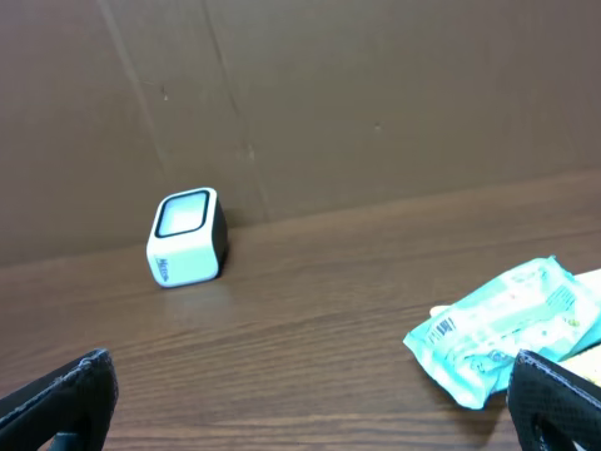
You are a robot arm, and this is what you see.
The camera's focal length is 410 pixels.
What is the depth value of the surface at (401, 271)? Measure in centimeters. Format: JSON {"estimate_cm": 45}
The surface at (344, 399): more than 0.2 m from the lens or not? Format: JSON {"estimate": true}
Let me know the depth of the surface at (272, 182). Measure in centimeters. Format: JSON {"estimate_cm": 64}
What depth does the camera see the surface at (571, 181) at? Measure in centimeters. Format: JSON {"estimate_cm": 53}
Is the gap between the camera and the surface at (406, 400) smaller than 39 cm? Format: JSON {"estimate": true}
